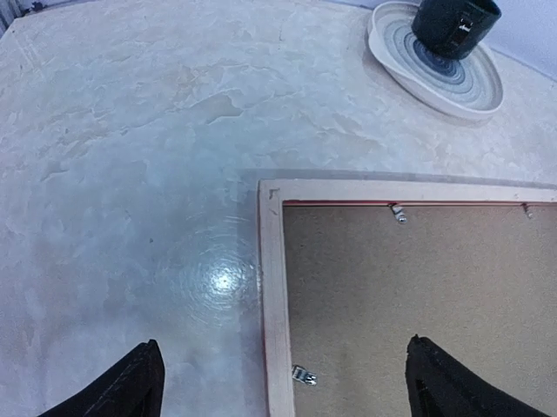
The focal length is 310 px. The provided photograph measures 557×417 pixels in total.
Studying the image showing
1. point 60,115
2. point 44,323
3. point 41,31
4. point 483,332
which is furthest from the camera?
point 41,31

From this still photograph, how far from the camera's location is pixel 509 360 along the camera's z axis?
0.190 meters

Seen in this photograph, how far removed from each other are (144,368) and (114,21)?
357 mm

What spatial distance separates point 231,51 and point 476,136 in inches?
10.65

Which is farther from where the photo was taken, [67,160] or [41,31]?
[41,31]

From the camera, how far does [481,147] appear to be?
0.275 metres

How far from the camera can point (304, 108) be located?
25.4 cm

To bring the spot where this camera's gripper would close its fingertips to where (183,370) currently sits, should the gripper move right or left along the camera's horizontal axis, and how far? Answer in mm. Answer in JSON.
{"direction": "left", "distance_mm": 63}

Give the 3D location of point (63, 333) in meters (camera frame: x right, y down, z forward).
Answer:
(-0.151, 0.087, 0.165)

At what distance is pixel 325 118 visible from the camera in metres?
0.254

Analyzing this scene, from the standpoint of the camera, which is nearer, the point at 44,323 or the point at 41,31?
the point at 44,323

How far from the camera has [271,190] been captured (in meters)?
0.203

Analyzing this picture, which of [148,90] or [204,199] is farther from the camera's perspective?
[148,90]

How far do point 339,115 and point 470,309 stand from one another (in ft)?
0.647

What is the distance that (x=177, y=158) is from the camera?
22.2 cm

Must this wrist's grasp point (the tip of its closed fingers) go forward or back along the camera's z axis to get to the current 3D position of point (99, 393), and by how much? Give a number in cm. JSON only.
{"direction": "back", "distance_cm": 3.5}

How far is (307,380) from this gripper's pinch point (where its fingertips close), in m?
0.101

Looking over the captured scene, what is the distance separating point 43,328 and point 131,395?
158 mm

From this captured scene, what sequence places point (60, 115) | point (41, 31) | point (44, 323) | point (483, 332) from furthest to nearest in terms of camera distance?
1. point (41, 31)
2. point (60, 115)
3. point (483, 332)
4. point (44, 323)

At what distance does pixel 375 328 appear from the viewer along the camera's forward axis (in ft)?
0.621

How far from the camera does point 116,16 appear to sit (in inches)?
10.78

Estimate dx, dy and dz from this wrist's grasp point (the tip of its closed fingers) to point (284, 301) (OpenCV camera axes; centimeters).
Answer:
(0.2, 0.6, 8.7)

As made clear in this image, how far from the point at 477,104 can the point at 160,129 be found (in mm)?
327

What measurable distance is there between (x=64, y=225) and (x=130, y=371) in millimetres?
170

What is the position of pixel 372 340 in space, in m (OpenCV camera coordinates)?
(0.062, 0.088, 0.186)

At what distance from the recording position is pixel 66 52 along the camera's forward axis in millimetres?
248

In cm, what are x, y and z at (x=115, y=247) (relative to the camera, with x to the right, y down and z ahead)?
(-11.4, 2.7, 19.3)
